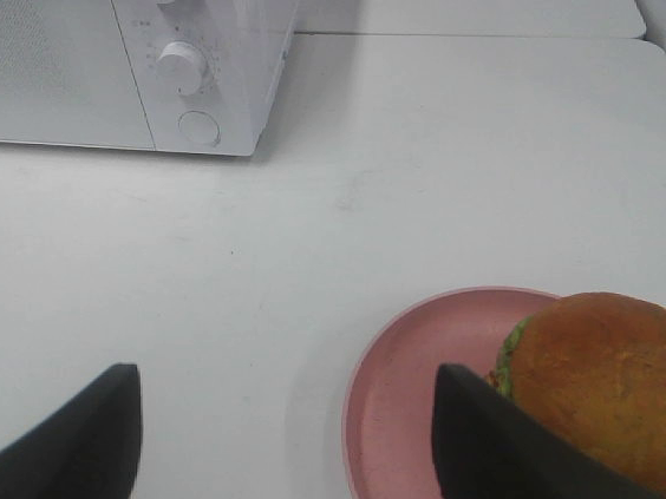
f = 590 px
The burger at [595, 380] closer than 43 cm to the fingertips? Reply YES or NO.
YES

